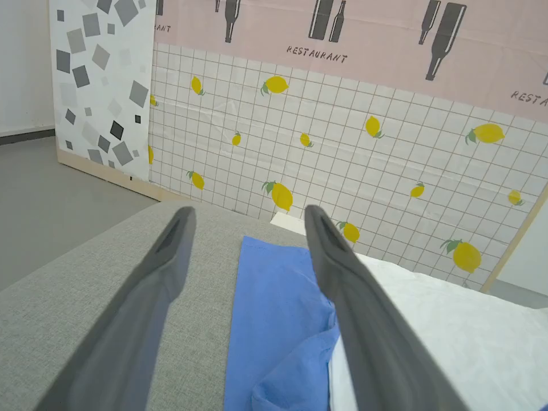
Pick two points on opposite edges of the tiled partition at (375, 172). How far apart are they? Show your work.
Actual span: about 125.0 cm
Endpoints: (149, 116), (530, 211)
Apparent span = sqrt((530 - 149)^2 + (211 - 116)^2) = 393 px
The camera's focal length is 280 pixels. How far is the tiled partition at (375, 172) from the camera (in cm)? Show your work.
Distance from the camera = focal length * actual span / apparent span = 280 * 125.0 / 393 = 89.1 cm
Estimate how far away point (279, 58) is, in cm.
85.2
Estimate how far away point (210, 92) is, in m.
0.974
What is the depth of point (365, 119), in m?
0.819
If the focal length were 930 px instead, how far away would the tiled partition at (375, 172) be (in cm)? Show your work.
Distance from the camera = focal length * actual span / apparent span = 930 * 125.0 / 393 = 295.8 cm
